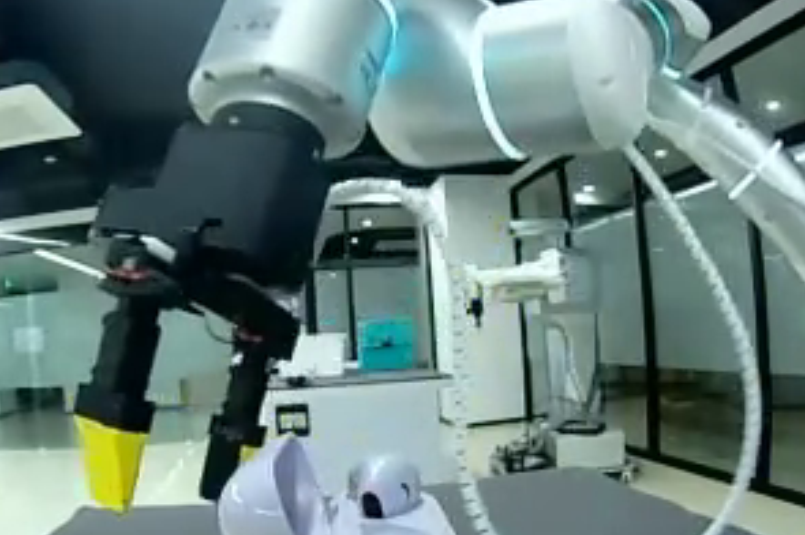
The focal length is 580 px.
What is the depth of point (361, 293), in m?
4.67
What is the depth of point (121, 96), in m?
2.96
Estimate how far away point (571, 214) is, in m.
4.17
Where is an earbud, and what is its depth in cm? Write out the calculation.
Pixel: (386, 481)
Edges: (347, 485), (418, 485)
Apparent span = 418 − 347 = 71 px
Physical span ≈ 1.5 cm
Distance from the camera = focal length × physical span ÷ apparent span = 580 × 1.5 ÷ 71 = 12.3 cm
